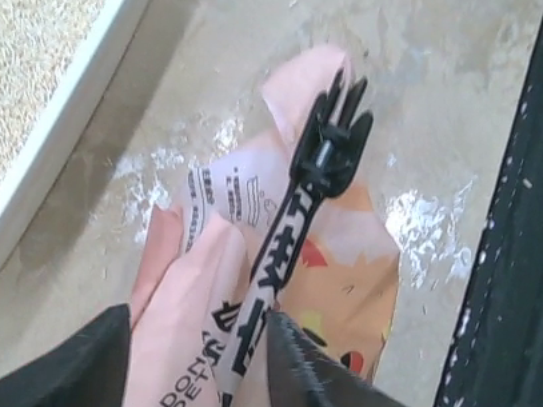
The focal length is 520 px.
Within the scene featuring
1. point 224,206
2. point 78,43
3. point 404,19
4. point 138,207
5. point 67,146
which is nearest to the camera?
point 224,206

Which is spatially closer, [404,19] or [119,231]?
[119,231]

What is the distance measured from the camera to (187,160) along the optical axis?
13.73 inches

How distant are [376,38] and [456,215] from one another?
140 mm

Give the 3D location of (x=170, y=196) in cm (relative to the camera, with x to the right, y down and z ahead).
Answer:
(-6.7, -0.4, 34.0)

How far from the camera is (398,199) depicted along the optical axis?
0.354 metres

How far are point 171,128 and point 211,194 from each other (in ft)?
0.386

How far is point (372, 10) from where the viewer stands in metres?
0.397

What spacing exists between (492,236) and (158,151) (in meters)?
0.227

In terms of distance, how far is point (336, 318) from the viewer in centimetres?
23.6

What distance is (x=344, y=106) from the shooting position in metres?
0.205

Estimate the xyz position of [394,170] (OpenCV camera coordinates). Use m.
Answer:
(0.082, -0.022, 0.360)

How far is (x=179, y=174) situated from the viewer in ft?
1.134

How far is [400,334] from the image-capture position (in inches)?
12.84

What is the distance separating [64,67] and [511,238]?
0.319m

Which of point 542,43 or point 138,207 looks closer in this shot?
point 138,207

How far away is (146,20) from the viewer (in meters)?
0.379

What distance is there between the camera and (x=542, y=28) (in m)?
0.402

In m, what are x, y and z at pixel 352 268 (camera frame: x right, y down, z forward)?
(0.036, 0.029, 0.235)

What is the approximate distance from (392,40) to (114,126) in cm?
20.9

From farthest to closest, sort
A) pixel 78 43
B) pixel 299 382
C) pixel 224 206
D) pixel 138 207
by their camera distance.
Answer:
pixel 78 43, pixel 138 207, pixel 224 206, pixel 299 382

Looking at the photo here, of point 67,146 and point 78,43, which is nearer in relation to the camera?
point 67,146

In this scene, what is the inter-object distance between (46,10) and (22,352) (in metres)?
0.239
